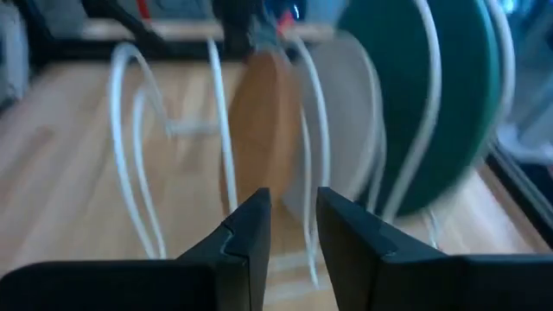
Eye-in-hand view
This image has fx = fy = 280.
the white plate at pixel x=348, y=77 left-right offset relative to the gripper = right by 57mm
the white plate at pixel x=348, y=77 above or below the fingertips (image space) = above
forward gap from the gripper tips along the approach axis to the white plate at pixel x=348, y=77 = 172mm
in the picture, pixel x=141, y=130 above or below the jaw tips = above
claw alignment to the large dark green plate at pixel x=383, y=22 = right by 85mm, up by 78mm
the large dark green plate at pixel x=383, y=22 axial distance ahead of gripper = 177mm
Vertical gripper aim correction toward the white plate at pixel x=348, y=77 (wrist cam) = up
